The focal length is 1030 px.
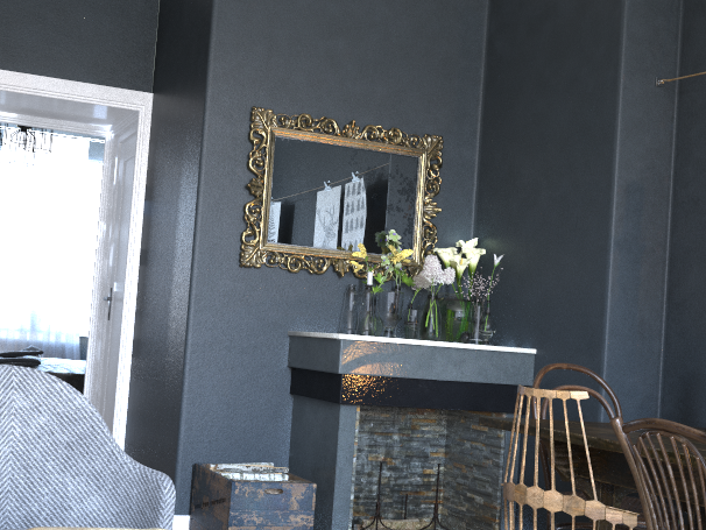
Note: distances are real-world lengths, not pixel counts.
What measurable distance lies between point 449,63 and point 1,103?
273 cm

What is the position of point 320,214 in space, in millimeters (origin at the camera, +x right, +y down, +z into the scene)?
(-159, -245, 5066)

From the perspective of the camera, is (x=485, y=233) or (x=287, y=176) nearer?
(x=287, y=176)

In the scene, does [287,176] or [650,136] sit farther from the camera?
[287,176]

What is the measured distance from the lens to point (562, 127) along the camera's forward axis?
4.84 meters

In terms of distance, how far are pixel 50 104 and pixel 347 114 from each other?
2.03 m

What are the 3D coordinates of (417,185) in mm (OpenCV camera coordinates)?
(325, -402, 5295)

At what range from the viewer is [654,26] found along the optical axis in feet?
15.0

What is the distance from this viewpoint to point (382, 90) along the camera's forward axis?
5.26 m

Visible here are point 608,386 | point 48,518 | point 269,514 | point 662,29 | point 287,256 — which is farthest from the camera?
point 287,256

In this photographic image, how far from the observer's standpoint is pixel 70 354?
10.0 metres

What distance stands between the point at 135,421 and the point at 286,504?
4.96 ft

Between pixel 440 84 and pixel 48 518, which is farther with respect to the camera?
pixel 440 84

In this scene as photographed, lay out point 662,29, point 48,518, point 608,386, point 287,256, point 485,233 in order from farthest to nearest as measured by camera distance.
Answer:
point 485,233
point 287,256
point 662,29
point 608,386
point 48,518

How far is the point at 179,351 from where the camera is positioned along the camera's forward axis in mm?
4855

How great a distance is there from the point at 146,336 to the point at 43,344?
485 cm

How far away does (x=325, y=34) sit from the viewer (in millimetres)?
5139

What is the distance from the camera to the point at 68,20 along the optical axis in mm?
5722

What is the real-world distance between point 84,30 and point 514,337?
2923 millimetres

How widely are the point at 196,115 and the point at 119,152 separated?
6.05ft

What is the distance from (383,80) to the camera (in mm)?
5264

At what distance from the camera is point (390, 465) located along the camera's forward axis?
5151 millimetres

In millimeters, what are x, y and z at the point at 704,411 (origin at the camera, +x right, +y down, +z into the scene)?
(1413, 594, 4289)
